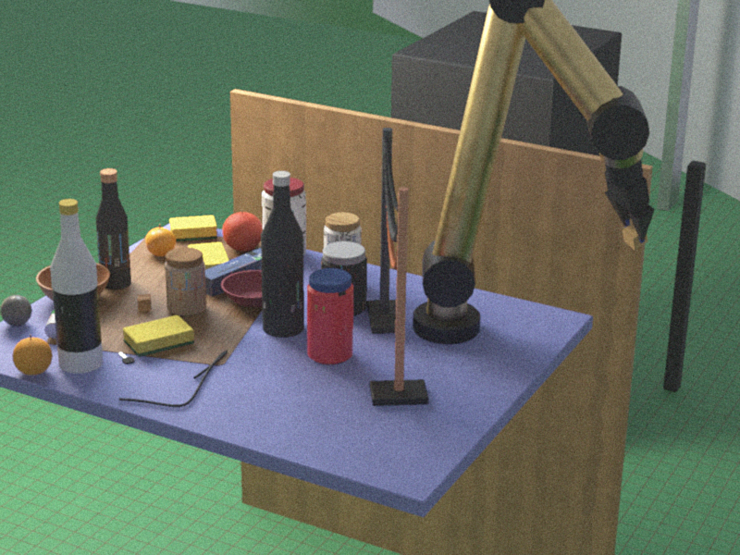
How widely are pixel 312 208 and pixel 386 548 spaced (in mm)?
863

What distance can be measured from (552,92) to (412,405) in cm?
130.5

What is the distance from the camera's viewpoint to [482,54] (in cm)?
248.6

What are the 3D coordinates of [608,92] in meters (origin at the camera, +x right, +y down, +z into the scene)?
(0.385, -0.298, 2.409)

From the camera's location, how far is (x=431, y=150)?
122.07 inches

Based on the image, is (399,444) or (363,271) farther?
(363,271)

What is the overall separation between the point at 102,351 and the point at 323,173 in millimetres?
833

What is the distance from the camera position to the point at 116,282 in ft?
9.365

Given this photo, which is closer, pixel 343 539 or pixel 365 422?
pixel 365 422

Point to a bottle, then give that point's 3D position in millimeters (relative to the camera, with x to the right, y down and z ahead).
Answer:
(75,297), at (-494, 33, 2502)

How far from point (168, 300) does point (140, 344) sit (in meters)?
0.171

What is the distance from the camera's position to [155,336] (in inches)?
103.43

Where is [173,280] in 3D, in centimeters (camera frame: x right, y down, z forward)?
(-36.0, 0.6, 272.8)

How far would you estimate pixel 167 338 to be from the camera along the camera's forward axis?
2.630 metres

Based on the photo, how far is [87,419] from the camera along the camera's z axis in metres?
4.108

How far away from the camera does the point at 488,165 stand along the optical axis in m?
2.561

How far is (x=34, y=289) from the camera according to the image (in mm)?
4858

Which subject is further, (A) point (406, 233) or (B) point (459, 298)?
(B) point (459, 298)
